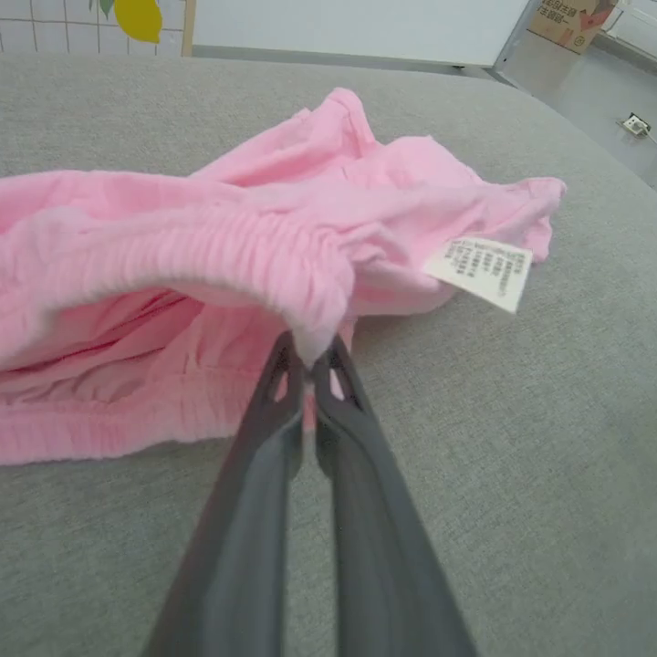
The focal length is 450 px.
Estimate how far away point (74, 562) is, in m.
0.13
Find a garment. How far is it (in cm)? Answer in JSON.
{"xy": [103, 366], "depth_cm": 15.4}
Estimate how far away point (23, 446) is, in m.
0.14
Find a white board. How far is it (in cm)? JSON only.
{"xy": [435, 30], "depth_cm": 128.9}
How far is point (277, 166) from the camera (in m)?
0.24
